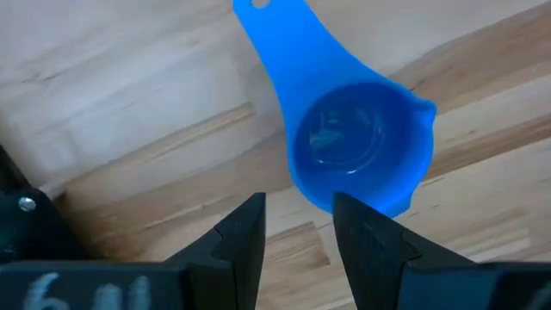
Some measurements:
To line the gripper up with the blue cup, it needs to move 1.6 inches right.
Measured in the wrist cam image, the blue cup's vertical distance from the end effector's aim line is 0.7 inches up.
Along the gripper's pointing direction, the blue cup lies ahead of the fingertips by 3.1 inches.
